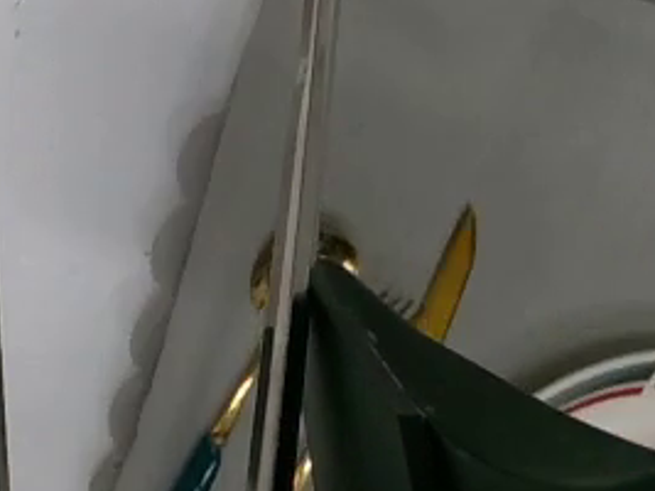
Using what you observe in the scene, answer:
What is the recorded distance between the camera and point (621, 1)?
37.7 cm

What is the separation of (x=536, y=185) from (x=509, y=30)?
0.212ft

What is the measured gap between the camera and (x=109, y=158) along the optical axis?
1.171 feet

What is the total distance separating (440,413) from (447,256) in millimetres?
317

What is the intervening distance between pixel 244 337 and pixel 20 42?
14.5cm

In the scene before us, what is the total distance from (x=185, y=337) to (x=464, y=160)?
0.425 ft

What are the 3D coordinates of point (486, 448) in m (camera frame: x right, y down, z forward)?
(0.012, 0.015, 0.078)

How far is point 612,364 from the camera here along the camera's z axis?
422mm

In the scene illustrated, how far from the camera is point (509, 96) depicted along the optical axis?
1.254 ft

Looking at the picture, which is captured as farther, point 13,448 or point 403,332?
point 13,448

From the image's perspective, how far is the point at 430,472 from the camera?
0.08 meters

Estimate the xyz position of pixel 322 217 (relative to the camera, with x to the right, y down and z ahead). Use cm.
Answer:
(-0.3, -1.1, 38.1)

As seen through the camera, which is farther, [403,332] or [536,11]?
[536,11]

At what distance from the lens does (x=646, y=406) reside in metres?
0.44

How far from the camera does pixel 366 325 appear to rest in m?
0.11

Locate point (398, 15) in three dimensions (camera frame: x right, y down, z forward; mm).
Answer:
(26, -85, 358)

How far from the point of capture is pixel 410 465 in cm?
8.2

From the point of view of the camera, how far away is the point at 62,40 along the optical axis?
33.8cm

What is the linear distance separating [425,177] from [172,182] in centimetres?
9.9

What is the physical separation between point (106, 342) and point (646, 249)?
0.734 ft
